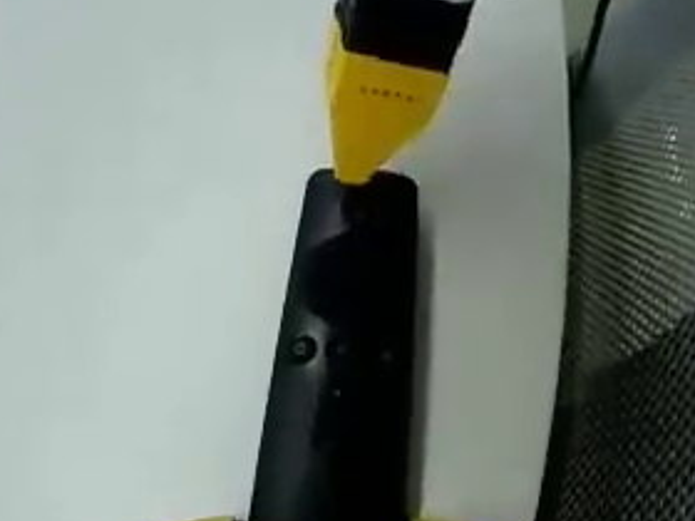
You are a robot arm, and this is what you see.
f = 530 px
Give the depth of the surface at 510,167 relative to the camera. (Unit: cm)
19.7 cm

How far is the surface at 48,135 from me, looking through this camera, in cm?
20.9 cm

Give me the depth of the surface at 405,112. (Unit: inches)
5.0 in

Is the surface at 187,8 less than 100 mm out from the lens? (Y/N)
N

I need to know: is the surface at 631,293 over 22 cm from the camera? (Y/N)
N

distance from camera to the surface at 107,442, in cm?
13.6 cm

